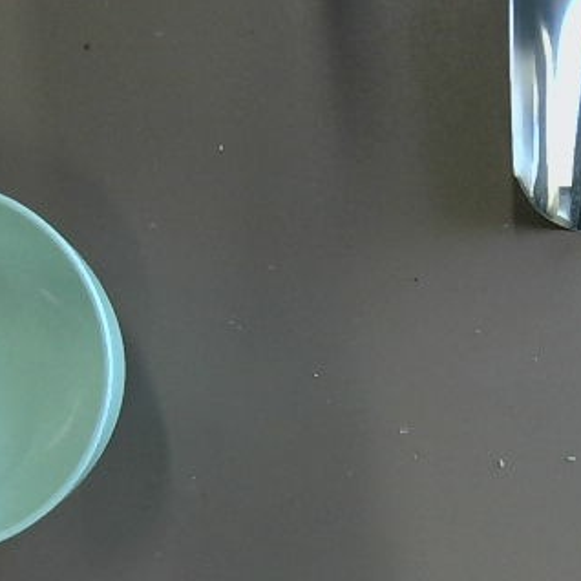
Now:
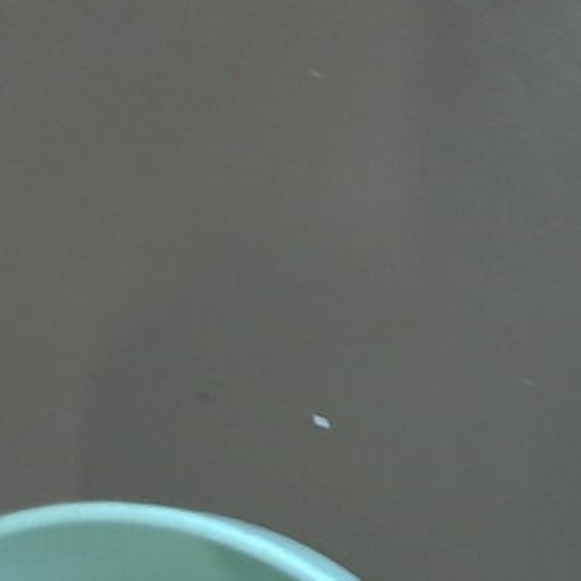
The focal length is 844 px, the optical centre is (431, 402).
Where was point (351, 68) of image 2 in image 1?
out of view
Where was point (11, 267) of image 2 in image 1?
out of view
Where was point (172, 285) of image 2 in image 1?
out of view
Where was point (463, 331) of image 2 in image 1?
out of view
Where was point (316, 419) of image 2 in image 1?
out of view
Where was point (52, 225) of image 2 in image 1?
out of view
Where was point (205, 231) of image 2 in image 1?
out of view
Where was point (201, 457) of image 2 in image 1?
out of view
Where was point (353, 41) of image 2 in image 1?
out of view
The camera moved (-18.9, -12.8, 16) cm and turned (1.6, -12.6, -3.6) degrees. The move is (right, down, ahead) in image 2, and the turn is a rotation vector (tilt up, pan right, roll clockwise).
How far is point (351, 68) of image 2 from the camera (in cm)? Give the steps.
Match in image 1: out of view, so can't triangulate
Depth ≈ 26.0 cm
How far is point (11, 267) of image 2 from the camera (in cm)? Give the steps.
Match in image 1: out of view, so can't triangulate
Depth ≈ 29.2 cm
